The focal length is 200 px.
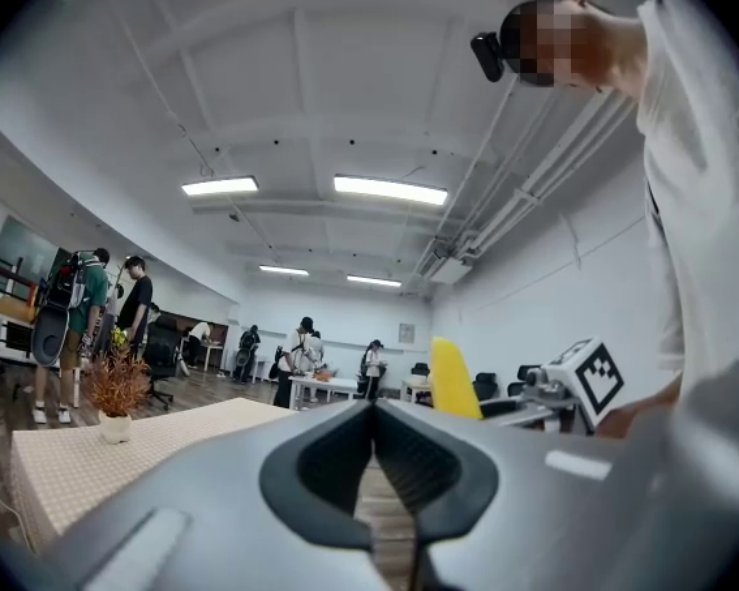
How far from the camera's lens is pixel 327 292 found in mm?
5331

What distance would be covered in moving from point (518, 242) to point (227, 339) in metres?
6.748

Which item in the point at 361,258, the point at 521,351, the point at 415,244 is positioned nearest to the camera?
the point at 521,351

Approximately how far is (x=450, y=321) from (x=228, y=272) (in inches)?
220.94

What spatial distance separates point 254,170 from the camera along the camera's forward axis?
2528 mm

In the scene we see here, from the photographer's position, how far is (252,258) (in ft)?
14.732

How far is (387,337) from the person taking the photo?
521.4 cm

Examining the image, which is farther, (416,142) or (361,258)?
(361,258)

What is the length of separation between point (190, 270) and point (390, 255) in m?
4.301

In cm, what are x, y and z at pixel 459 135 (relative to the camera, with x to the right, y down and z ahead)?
(106.1, -190.0, 184.7)

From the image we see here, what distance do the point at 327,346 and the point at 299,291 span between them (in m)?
1.705

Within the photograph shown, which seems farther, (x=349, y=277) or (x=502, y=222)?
(x=349, y=277)

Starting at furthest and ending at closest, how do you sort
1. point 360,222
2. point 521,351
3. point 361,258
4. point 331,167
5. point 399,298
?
1. point 399,298
2. point 361,258
3. point 360,222
4. point 331,167
5. point 521,351

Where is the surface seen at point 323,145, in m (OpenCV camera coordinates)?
(-0.589, -1.974, 2.199)

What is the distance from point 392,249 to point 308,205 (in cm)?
192.1

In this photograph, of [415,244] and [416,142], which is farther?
[415,244]

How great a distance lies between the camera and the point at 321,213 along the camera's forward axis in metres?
3.098

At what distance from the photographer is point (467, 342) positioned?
11.077 ft

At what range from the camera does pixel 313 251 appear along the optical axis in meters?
4.482

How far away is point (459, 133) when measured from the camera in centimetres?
183.2

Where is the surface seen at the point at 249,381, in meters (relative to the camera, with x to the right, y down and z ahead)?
(-3.035, 2.170, 4.262)

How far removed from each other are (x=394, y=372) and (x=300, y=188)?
472.1cm

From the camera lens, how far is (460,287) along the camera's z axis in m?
3.924
